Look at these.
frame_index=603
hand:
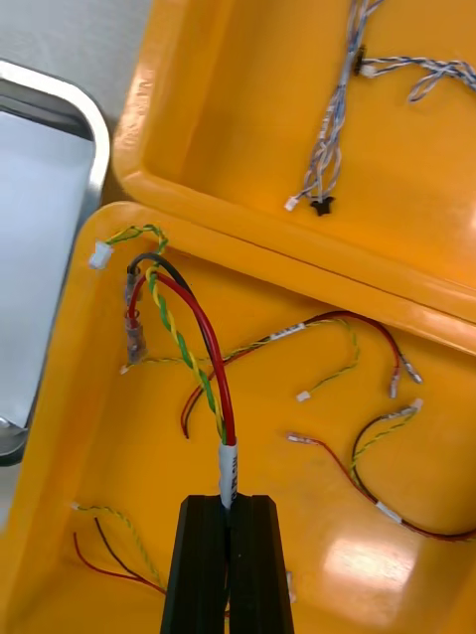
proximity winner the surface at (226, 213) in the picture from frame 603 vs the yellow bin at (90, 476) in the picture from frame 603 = The surface at (226, 213) in the picture from frame 603.
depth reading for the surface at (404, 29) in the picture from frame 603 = 23 centimetres.
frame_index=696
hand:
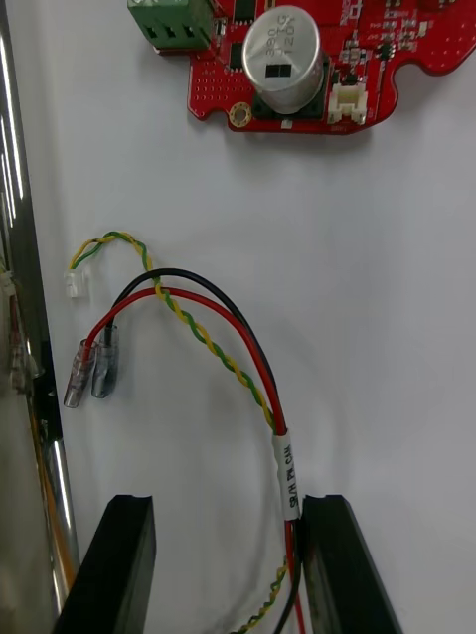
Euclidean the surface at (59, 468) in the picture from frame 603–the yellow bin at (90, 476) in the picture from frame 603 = 6 centimetres.
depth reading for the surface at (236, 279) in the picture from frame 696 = 11 centimetres.
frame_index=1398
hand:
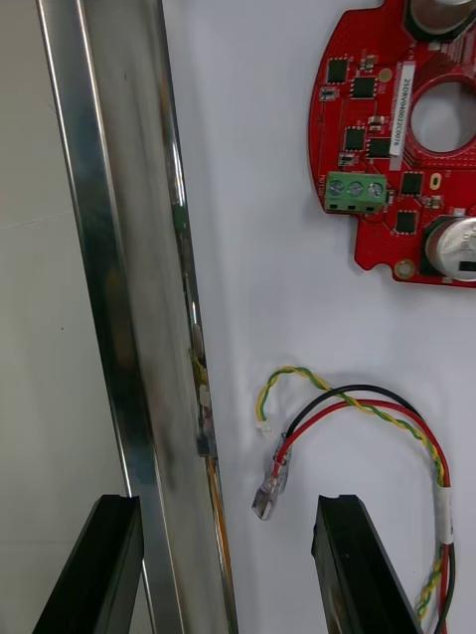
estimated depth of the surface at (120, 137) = 10 centimetres.
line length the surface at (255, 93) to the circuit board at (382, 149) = 4 centimetres.
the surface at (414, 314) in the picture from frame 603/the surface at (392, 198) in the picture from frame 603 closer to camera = The surface at (414, 314) in the picture from frame 603.
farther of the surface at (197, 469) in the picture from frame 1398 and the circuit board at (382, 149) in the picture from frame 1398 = The surface at (197, 469) in the picture from frame 1398.
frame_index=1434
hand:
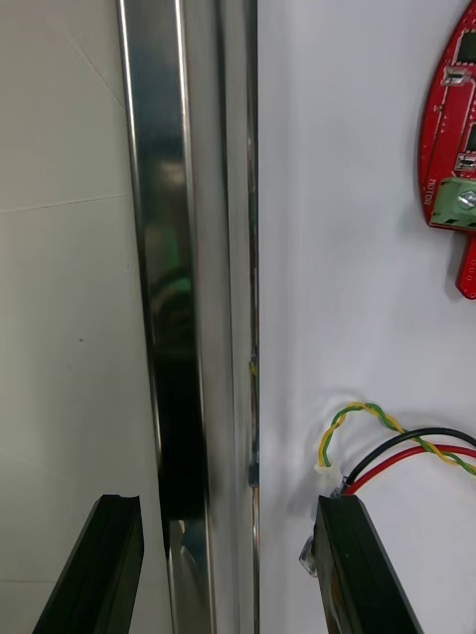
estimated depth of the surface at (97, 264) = 10 centimetres.
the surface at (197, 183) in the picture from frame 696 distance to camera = 11 centimetres.
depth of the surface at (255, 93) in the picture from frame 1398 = 11 centimetres.
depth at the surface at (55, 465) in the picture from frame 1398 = 15 centimetres.
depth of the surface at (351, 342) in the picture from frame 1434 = 11 centimetres.
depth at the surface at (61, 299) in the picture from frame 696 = 12 centimetres.
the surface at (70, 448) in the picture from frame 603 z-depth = 26 centimetres.
